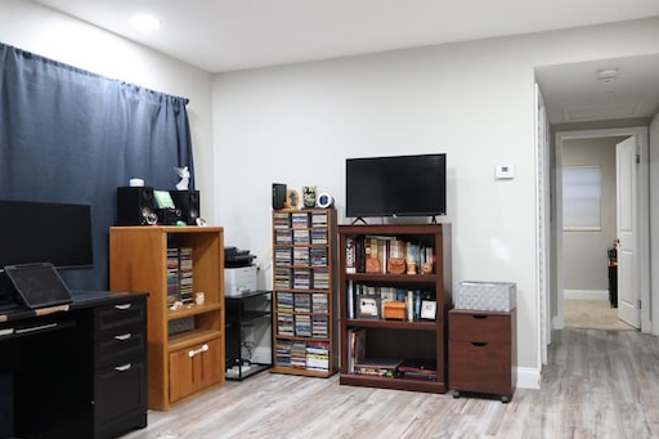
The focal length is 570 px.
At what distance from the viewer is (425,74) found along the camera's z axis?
443 centimetres

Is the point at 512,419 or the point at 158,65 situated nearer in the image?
the point at 512,419

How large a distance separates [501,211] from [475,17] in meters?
1.37

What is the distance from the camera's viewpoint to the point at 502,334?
372cm

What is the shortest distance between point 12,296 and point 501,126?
11.0 feet

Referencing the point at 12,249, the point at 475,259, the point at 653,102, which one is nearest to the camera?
the point at 12,249

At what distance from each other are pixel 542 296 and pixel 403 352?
48.9 inches

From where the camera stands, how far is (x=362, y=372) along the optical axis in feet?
13.9

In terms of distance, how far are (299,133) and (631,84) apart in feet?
9.02

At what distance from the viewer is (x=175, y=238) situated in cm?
435

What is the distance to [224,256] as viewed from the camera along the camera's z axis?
444 cm

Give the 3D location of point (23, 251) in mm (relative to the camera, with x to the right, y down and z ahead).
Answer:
(-1636, 173, 3082)

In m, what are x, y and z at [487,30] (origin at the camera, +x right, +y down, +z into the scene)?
(1.12, -1.34, 4.04)

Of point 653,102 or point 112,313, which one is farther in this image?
point 653,102

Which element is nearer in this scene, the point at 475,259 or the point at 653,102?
the point at 475,259

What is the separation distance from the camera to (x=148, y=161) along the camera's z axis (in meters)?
4.28

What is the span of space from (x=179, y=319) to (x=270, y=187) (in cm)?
137

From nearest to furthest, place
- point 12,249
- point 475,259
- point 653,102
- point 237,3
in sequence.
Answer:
point 12,249
point 237,3
point 475,259
point 653,102

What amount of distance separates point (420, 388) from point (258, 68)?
298cm

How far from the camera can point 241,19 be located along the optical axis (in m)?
3.86

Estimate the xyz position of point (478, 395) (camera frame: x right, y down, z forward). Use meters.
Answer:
(1.03, 1.22, 3.87)

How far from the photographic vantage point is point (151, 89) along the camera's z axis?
441 cm

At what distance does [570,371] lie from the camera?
179 inches
